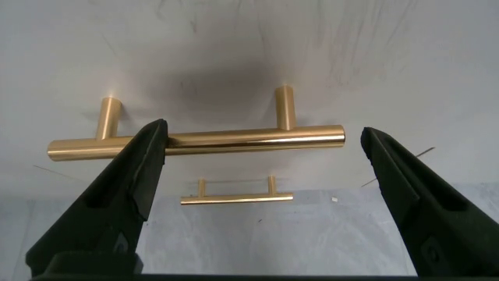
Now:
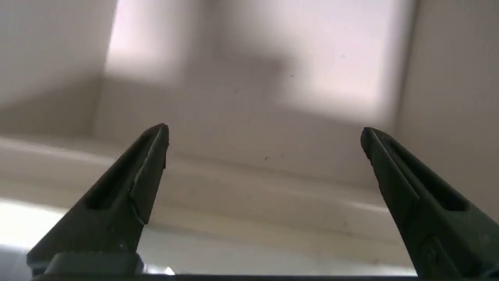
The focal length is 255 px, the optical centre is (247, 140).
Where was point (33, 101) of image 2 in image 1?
out of view
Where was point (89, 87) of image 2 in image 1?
out of view
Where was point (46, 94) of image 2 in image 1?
out of view
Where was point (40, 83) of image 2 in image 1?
out of view
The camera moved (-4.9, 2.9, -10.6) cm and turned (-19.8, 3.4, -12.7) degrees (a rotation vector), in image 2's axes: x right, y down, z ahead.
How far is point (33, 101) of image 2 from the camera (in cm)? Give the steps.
Match in image 1: out of view, so can't triangulate
Estimated depth ≈ 19.0 cm
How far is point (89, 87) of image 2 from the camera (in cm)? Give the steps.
Match in image 1: out of view, so can't triangulate
Estimated depth ≈ 24.2 cm
